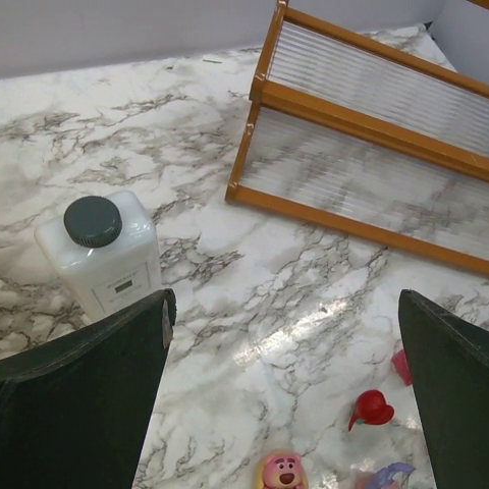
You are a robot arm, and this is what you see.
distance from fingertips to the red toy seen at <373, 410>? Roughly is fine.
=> Approximately 31 cm.
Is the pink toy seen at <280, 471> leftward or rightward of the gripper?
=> Left.
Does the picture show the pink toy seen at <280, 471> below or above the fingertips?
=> Below.
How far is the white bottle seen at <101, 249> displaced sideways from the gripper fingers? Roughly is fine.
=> Left: 14 cm.
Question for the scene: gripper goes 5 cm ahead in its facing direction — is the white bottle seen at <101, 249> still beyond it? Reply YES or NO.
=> YES.
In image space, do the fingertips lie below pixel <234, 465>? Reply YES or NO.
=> NO.
